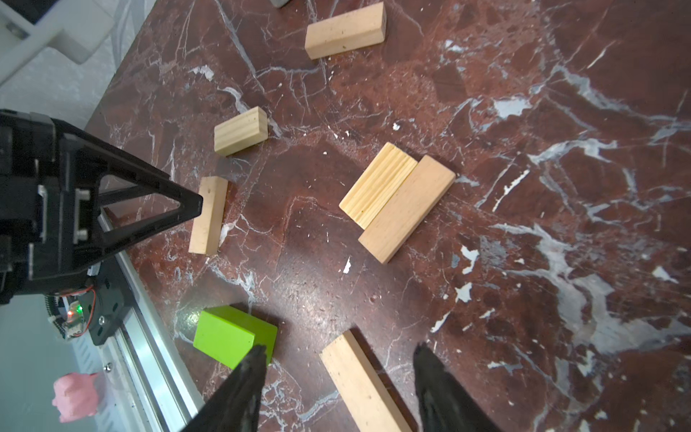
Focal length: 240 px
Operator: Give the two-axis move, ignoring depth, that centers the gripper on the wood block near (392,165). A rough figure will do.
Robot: 4 cm to the right and 4 cm up to line up with the wood block near (392,165).
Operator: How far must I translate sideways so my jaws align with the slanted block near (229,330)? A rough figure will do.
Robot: Probably 8 cm to the left.
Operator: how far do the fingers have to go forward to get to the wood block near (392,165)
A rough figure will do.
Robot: 12 cm ahead.
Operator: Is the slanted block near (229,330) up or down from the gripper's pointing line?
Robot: To aim directly at the slanted block near (229,330), the end effector must shift, in its own frame, down.
